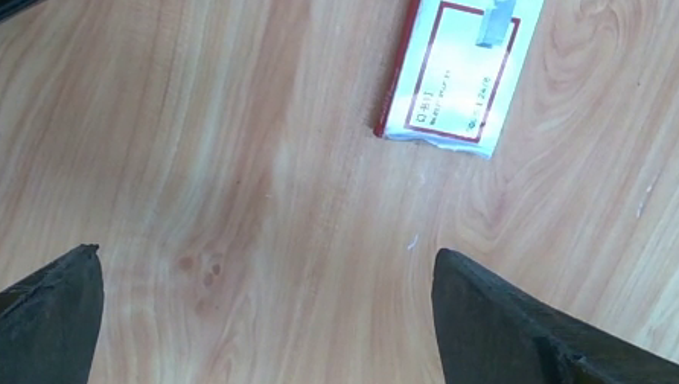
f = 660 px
Q1. How far into the scene is the surface at (303, 380), counting from the camera (centimetres)? Tell me briefly.
A1. That's 26.7 cm.

Q2. Could you estimate how far the surface at (96, 139) is from the camera (centimetres)? Tell me briefly.
A2. Estimated at 22.1 cm.

Q3. Could you tell me how far apart the surface at (592, 361) and the surface at (666, 340) really are (centimetres)? Tell me briefly.
A3. approx 22.2 cm

Q4. I need to know: is the surface at (666, 340) nearer the camera than the surface at (95, 116) is?
A4. No.

Q5. What's the depth to the surface at (592, 361) (centimetres)? Tell me briefly.
A5. The camera is 8.9 cm from the surface at (592, 361).

